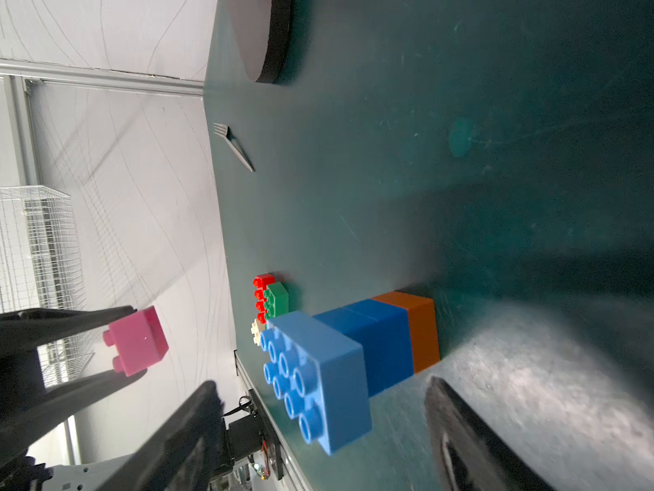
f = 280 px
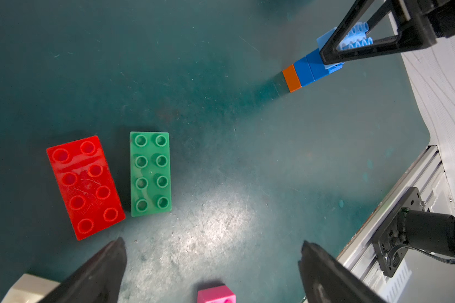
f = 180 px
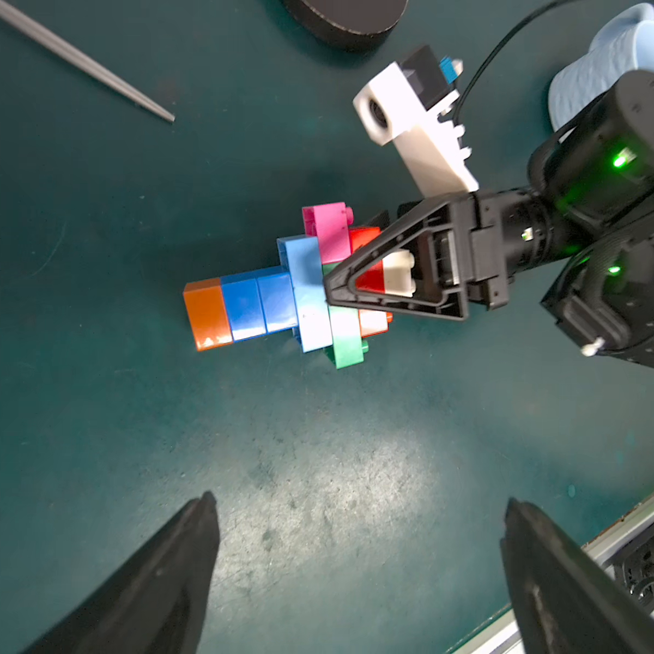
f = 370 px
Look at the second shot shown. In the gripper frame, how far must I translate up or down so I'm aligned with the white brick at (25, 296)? down: 3.7cm
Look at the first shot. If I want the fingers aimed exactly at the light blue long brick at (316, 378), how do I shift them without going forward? right: 0.1cm, then up: 0.7cm
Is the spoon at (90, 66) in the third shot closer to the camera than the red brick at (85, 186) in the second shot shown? no
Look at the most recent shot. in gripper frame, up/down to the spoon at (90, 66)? up: 11.5cm
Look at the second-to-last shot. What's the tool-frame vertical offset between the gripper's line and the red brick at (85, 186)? up: 0.7cm
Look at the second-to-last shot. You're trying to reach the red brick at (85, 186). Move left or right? left
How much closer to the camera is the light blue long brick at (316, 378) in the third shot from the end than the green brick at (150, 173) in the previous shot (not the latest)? 5.6cm
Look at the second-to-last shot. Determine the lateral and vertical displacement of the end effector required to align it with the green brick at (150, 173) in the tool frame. left: 5.2cm, then up: 0.4cm
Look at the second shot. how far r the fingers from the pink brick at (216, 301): around 9.8cm
